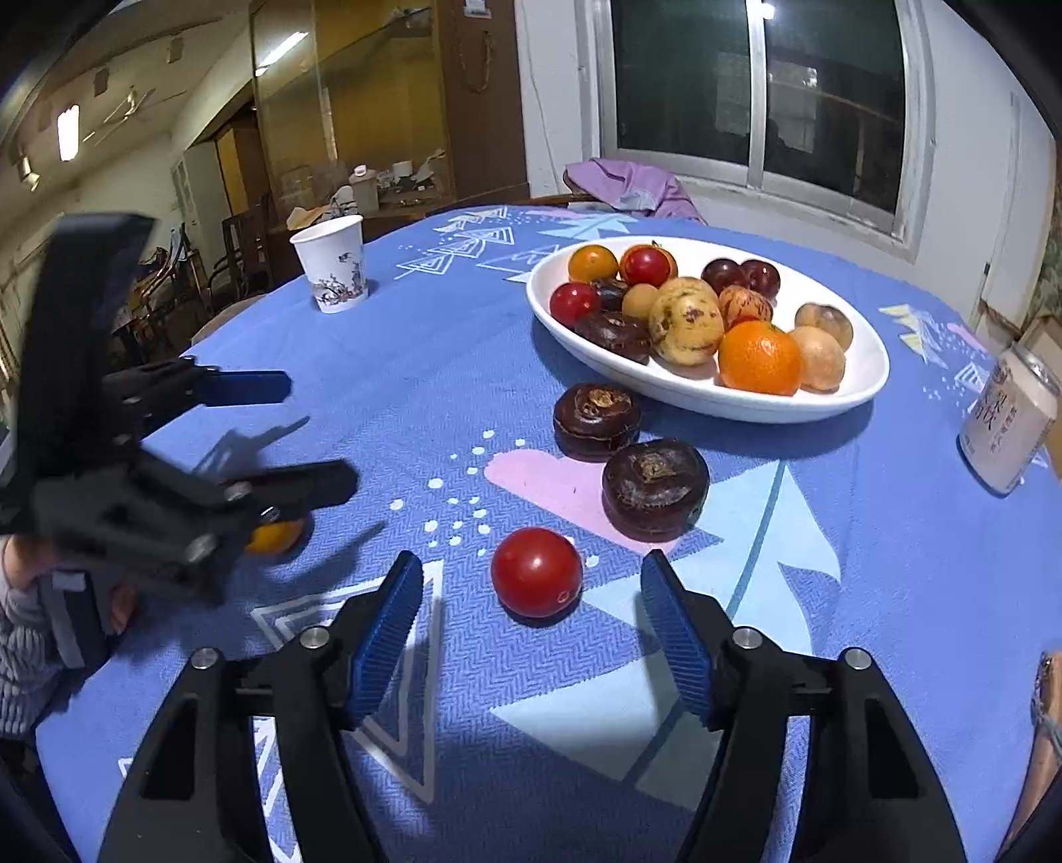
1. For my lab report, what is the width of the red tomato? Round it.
Roughly 3 cm.
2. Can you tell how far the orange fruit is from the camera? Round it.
15 cm.
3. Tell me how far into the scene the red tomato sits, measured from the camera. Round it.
Roughly 12 cm from the viewpoint.
